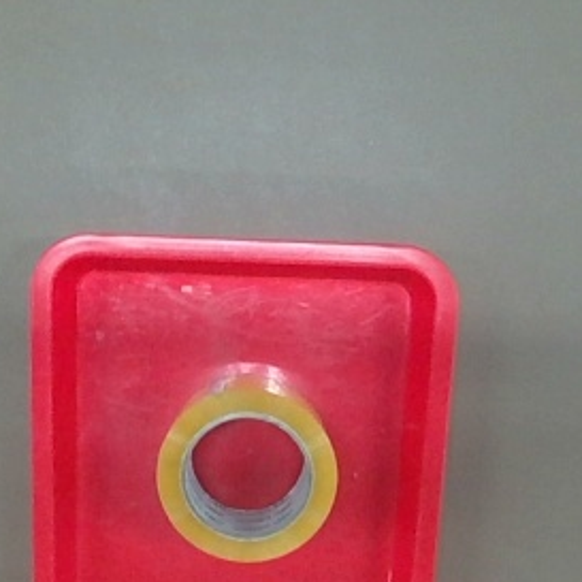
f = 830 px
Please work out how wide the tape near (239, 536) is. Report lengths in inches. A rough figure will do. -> 4 inches
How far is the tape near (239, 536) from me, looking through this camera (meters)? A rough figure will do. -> 0.52 meters
